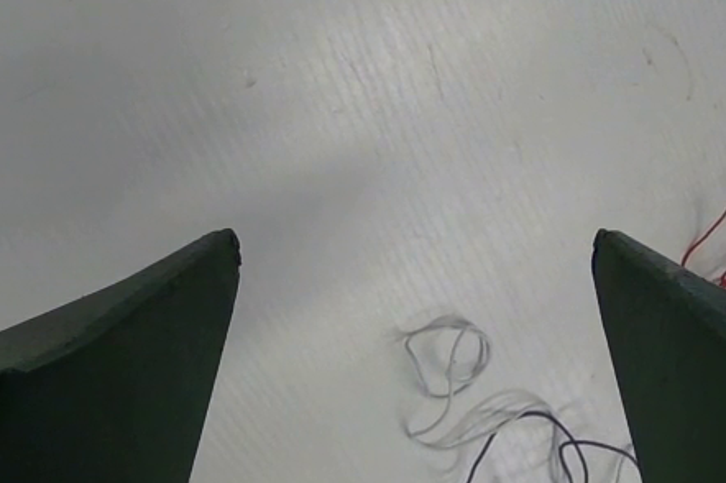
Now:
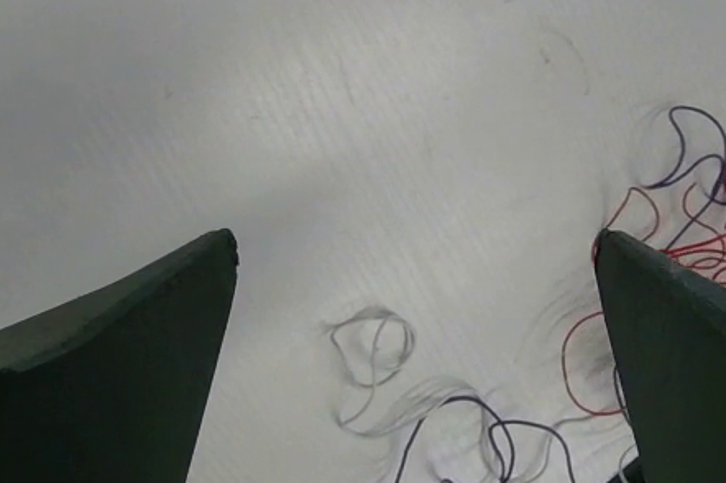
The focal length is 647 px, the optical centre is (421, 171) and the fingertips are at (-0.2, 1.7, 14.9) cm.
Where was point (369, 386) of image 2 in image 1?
[440, 397]
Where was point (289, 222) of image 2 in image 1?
[367, 223]
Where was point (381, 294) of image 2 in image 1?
[459, 303]
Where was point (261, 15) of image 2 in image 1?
[352, 1]
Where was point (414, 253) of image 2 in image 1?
[495, 261]
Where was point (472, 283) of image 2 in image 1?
[553, 295]
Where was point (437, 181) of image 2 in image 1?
[525, 186]
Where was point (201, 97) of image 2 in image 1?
[283, 87]
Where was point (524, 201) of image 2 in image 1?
[614, 211]
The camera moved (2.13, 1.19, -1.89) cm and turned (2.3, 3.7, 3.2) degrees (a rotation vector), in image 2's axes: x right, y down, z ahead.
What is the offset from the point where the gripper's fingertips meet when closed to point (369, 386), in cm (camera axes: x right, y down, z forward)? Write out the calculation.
Same point in image 1: (440, 397)
Lens distortion: small
Corrected for the turn = (440, 397) rotated by (-2.3, -3.7, -3.2) degrees = (412, 426)
Parallax in x = 412 - 369 = 43 px
Pixels from centre = 412 - 421 = -9 px
Depth = (focal length · move right - pixels from centre · move ahead) / parallax = (647 · 2.13 - (-9) · (-1.89)) / 43 = (1378.11 - 17.01) / 43 = 1361.1 / 43 = 31.7 cm
Right of the camera = (x - centre x) · depth / focal length = (369 - 421) · 31.7 / 647 = -2.5 cm
Down from the camera = (y - centre y) · depth / focal length = (386 - 171) · 31.7 / 647 = 10.5 cm
From the fingertips = (right, down, depth) - fingertips = (-2.5, 10.5, 31.7) - (-0.2, 1.7, 14.9) = (-2.3, 8.8, 16.8) cm
Between the fingers? no
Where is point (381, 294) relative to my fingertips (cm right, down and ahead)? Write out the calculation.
Same point in image 1: (459, 303)
Lens distortion: small
Corrected for the turn = (459, 303) rotated by (-2.3, -3.7, -3.2) degrees = (425, 329)
Parallax in x = 425 - 381 = 44 px
Pixels from centre = 425 - 421 = 4 px
Depth = (focal length · move right - pixels from centre · move ahead) / parallax = (647 · 2.13 - 4 · (-1.89)) / 44 = (1378.11 - (-7.56)) / 44 = 1385.67 / 44 = 31.5 cm
Right of the camera = (x - centre x) · depth / focal length = (381 - 421) · 31.5 / 647 = -1.9 cm
Down from the camera = (y - centre y) · depth / focal length = (294 - 171) · 31.5 / 647 = 6.0 cm
From the fingertips = (right, down, depth) - fingertips = (-1.9, 6.0, 31.5) - (-0.2, 1.7, 14.9) = (-1.7, 4.3, 16.6) cm
Between the fingers? no
